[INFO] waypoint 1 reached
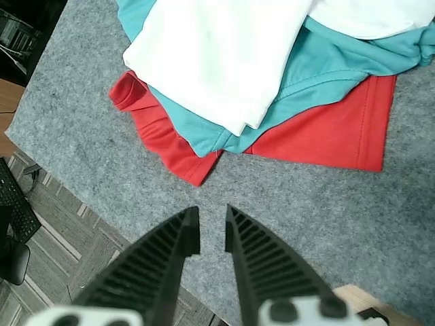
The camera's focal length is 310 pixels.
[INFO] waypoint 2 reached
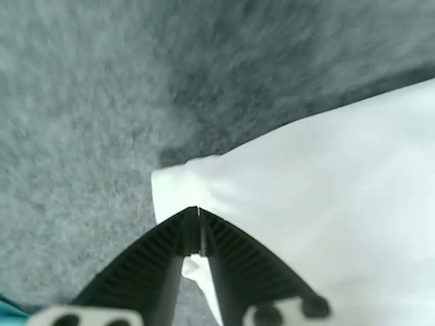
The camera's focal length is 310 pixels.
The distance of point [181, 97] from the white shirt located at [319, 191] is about 3.5 inches.
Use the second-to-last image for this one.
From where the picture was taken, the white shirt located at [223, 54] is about 10.2 inches away.
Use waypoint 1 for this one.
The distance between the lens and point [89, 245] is 45.5 inches.
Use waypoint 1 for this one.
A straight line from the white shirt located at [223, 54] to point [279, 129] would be 3.1 inches long.
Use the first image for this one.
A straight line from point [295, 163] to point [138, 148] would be 6.5 inches long.
